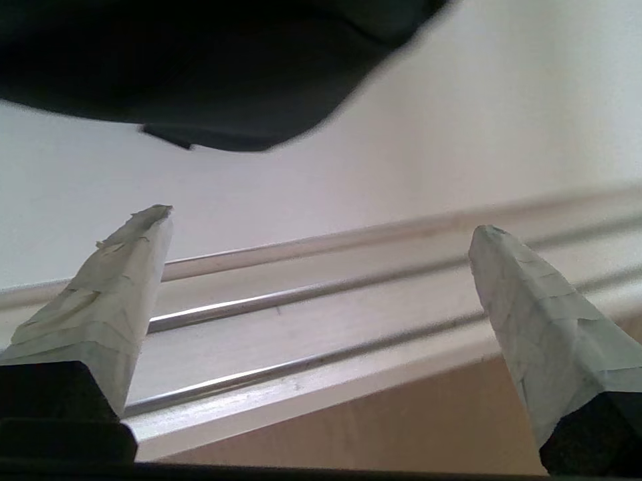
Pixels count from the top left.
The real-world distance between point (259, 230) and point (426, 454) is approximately 25.0cm.
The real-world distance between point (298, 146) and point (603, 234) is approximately 27.0cm.
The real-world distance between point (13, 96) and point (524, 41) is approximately 34.0cm.
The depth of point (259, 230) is 24.8cm.
